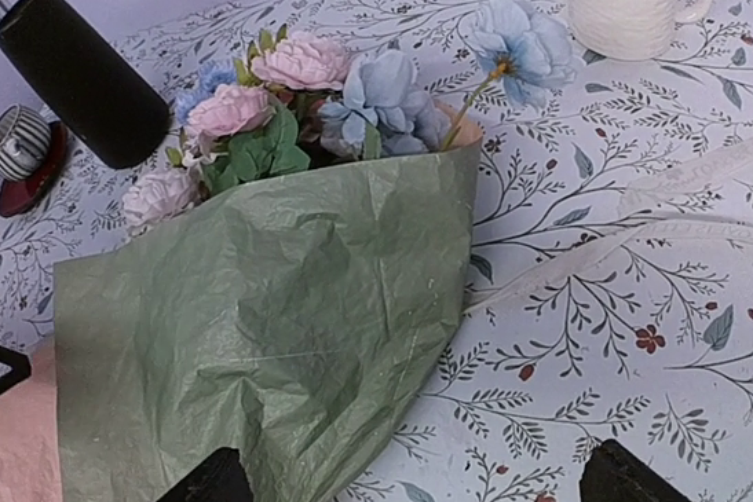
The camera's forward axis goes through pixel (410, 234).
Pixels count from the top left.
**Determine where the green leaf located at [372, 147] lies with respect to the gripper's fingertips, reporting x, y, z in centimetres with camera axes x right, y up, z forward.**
(-2.2, 10.0, 16.4)

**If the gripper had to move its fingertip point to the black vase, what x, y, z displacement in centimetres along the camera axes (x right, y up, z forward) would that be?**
(-31.2, 20.5, 24.2)

